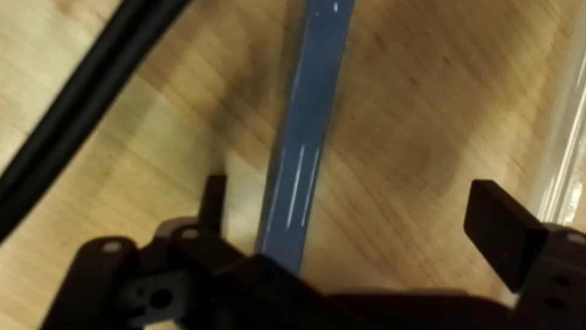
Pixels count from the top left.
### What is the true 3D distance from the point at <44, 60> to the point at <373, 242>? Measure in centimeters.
about 14.1 cm

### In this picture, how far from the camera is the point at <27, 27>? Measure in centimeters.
about 13.7 cm

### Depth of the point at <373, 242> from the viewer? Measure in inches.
about 7.3 in

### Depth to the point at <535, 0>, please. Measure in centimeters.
about 16.2 cm

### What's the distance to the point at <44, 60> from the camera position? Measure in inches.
about 5.5 in

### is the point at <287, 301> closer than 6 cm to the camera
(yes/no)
no

